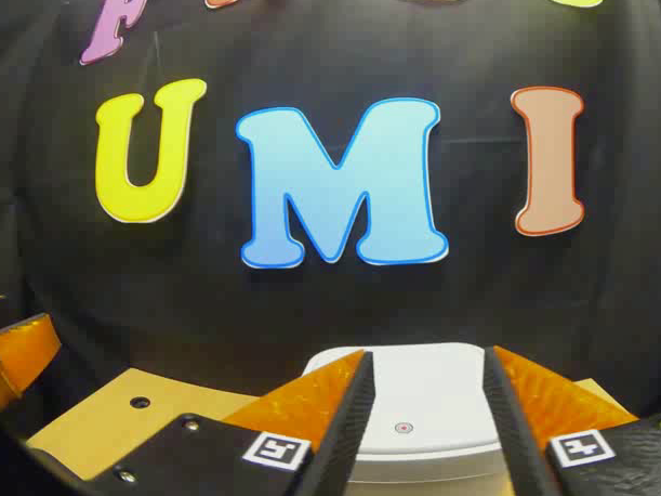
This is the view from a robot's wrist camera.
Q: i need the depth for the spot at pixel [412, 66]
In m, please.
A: 0.484
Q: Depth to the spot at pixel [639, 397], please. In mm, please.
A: 500
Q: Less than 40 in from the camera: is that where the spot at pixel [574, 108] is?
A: Yep
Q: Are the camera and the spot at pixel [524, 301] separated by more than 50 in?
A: Nope
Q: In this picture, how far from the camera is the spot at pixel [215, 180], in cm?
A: 57.2
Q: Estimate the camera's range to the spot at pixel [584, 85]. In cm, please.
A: 43.4
